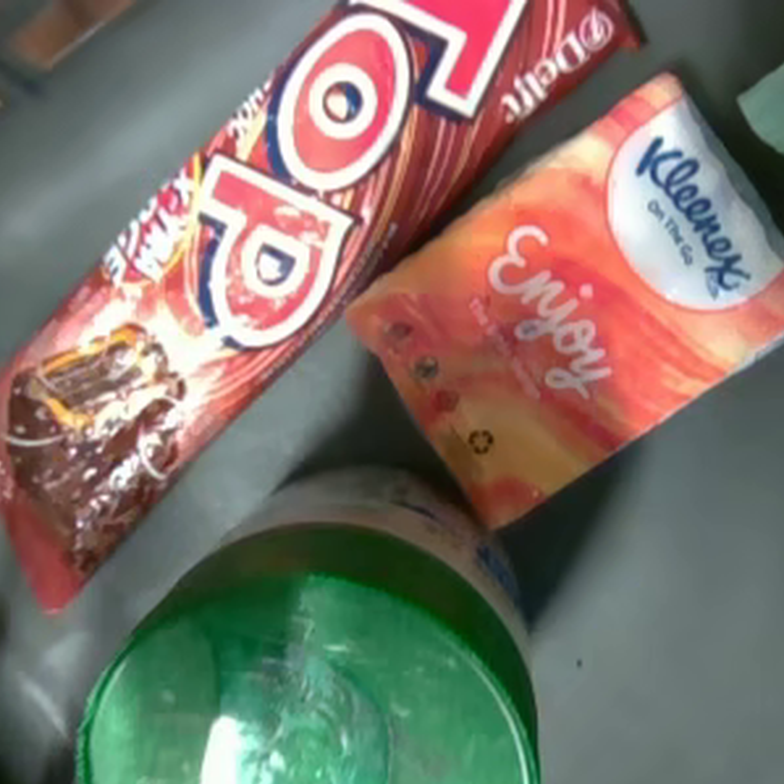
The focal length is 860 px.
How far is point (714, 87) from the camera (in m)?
0.17
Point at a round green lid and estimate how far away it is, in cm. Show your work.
Location: (310, 769)
Opposite edges: (82, 735), (533, 735)
Size in pixels = 533 − 82 = 451 px
Physical size ≈ 6.1 cm
Distance = focal length × physical size ÷ size in pixels = 860 × 6.1 ÷ 451 = 11.6 cm
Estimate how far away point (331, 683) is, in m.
0.11
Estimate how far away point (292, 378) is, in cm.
19.0
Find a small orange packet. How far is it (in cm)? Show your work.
Location: (612, 287)
Opposite edges: (414, 412), (750, 189)
Size in pixels = √((750 − 414)² + (412 − 189)²) = 403 px
Physical size ≈ 7.2 cm
Distance = focal length × physical size ÷ size in pixels = 860 × 7.2 ÷ 403 = 15.4 cm
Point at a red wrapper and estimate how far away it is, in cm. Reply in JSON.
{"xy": [363, 140], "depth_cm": 16.0}
